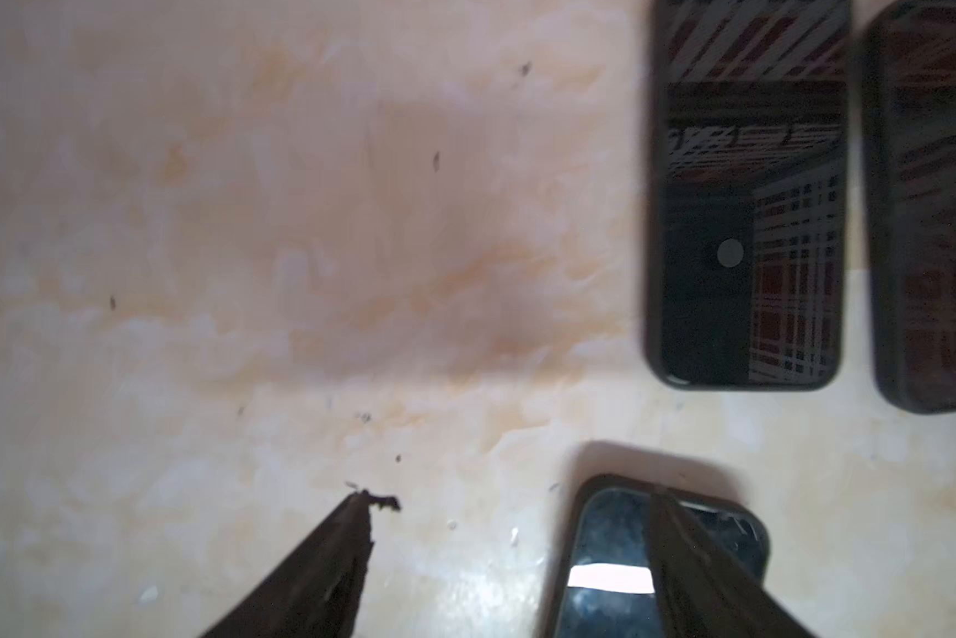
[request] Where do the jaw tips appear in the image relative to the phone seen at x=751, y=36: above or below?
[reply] In the image, the jaw tips are below the phone seen at x=751, y=36.
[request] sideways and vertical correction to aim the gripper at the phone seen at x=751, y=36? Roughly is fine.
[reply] The move is 9 cm to the right and 11 cm up.
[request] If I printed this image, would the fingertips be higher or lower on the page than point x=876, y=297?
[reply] In the image, the fingertips appear lower than point x=876, y=297.
